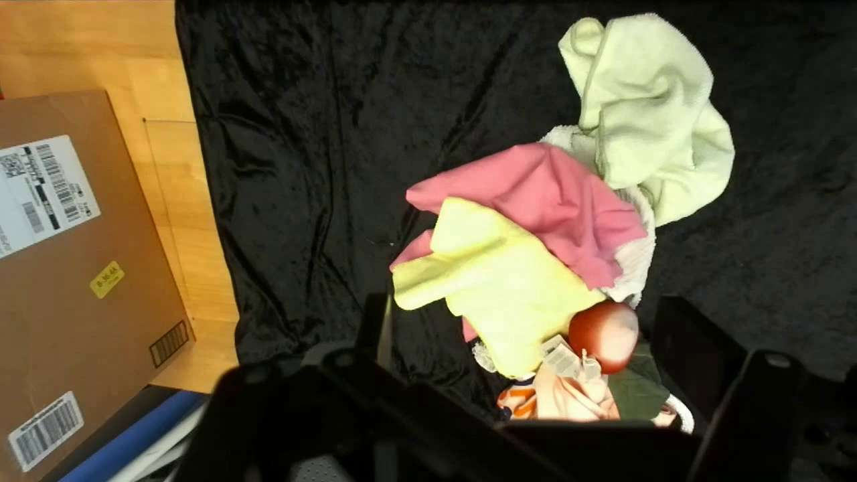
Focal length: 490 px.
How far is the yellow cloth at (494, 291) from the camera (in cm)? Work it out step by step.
Real span ≈ 16.5 cm
Endpoints: (430, 244), (553, 335)
Span in pixels = sqrt((553 - 430)^2 + (335 - 244)^2) = 153 px
Depth = focal length * real span / span in pixels = 490 * 16.5 / 153 = 52.8 cm
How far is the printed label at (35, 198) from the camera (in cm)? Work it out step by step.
Real span ≈ 10.2 cm
Endpoints: (13, 146), (51, 236)
Span in pixels = sqrt((51 - 13)^2 + (236 - 146)^2) = 98 px
Depth = focal length * real span / span in pixels = 490 * 10.2 / 98 = 51.0 cm
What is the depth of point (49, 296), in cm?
55.7
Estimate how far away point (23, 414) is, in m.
0.531
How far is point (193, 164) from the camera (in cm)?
66.0
